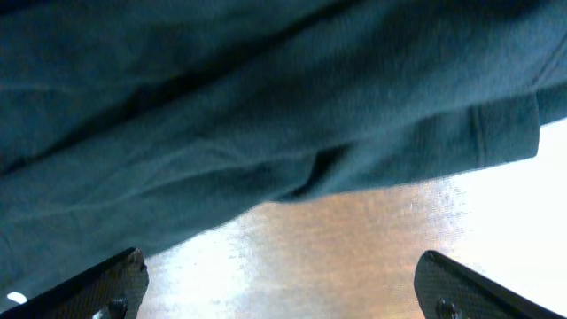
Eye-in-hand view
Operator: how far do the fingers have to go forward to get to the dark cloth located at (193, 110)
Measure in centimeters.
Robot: 8.9
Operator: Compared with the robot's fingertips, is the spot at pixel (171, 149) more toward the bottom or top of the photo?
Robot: top
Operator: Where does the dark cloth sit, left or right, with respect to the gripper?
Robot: left
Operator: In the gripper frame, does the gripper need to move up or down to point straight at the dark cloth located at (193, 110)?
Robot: up
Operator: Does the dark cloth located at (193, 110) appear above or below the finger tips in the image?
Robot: above
